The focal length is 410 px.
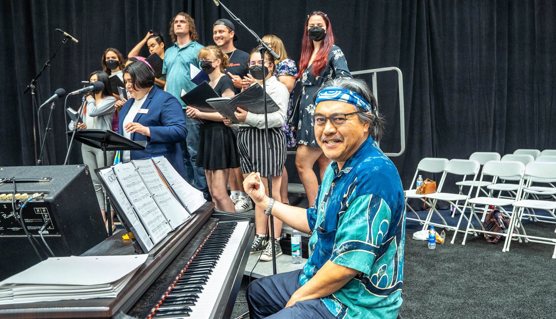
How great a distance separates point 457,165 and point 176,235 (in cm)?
439

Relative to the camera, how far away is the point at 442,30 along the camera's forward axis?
5.96 metres

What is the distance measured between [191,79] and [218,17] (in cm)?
237

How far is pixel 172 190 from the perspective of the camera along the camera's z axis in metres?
1.72

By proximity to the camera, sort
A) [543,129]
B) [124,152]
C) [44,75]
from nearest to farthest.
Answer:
1. [124,152]
2. [44,75]
3. [543,129]

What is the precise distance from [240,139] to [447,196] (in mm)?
2797

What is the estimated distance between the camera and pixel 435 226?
184 inches

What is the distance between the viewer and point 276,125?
287cm

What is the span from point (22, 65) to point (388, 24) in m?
4.85

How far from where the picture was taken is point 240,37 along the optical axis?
520 centimetres

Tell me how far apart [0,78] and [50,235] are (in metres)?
4.91

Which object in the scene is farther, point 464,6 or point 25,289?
point 464,6

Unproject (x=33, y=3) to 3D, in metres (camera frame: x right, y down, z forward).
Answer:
(-3.12, -2.00, 5.24)

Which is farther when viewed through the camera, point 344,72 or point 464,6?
point 464,6

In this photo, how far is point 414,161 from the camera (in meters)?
5.77

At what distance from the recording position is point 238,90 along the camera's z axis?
12.0 ft

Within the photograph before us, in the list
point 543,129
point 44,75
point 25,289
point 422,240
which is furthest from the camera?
point 543,129

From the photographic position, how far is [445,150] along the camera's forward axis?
616 centimetres

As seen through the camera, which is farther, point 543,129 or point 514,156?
point 543,129

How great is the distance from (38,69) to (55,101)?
1.69 feet

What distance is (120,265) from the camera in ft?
3.33

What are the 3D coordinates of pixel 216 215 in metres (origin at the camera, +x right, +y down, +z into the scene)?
(-0.31, 0.28, 2.08)

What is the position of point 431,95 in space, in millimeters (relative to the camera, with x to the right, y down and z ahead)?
(2241, -941, 5996)
